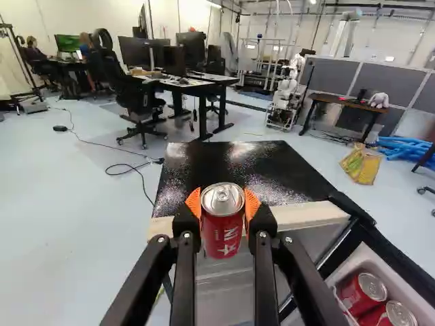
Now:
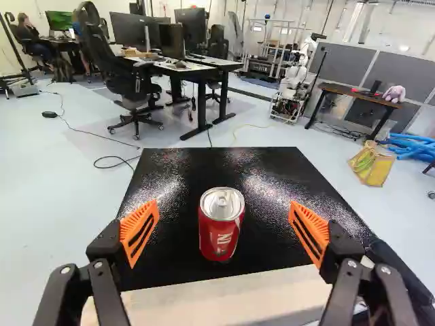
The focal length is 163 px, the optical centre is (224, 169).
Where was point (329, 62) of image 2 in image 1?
[318, 74]
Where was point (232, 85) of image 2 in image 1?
[229, 98]
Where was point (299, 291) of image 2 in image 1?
[283, 217]
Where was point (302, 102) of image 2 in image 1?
[294, 111]
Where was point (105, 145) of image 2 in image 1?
[115, 155]
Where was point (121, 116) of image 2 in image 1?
[128, 128]
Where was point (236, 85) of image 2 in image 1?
[233, 98]
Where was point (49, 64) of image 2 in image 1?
[56, 82]
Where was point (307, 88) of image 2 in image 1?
[299, 99]
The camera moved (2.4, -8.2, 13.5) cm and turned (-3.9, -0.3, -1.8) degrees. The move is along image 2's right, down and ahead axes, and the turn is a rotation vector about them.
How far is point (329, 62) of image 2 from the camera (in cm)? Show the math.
Same point in image 1: (318, 74)
Lens distortion: small
Corrected for the turn = (318, 74) rotated by (3.9, 0.3, 1.8) degrees = (326, 61)
Disparity in x = 326 - 329 = -3 px, too small to triangulate
Depth: about 262.5 cm
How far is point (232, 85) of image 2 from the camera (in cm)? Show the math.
Same point in image 1: (229, 98)
Lens distortion: small
Corrected for the turn = (229, 98) rotated by (3.9, 0.3, 1.8) degrees = (233, 85)
Disparity in x = 233 - 232 = 1 px, too small to triangulate
Depth: about 460.6 cm
